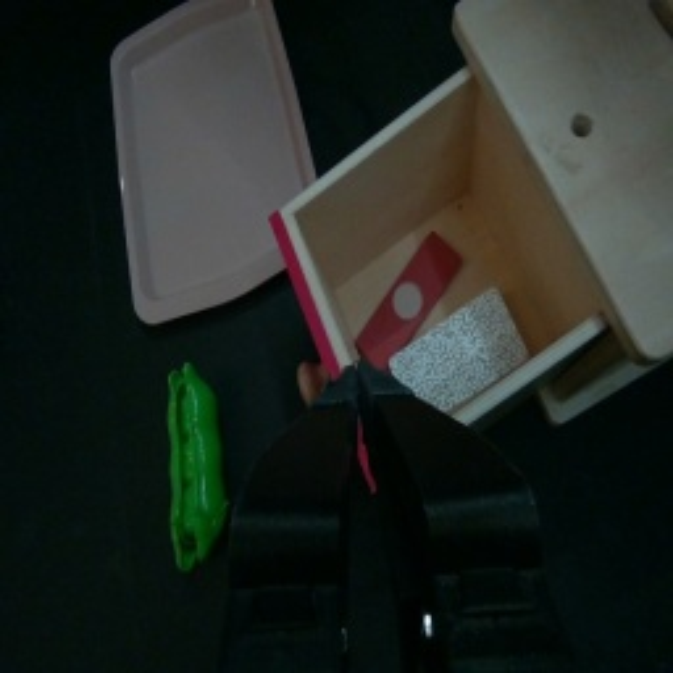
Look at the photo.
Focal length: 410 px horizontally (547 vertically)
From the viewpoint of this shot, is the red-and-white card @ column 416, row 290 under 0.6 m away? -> yes
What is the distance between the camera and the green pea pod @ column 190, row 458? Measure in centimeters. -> Approximately 24.3 cm.
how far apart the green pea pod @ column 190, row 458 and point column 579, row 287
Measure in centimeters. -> approx 21.4 cm
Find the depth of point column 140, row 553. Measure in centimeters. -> Roughly 25.3 cm from the viewpoint.
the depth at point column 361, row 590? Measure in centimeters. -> Around 22.6 cm.
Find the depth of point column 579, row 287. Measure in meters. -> Depth: 0.180 m.
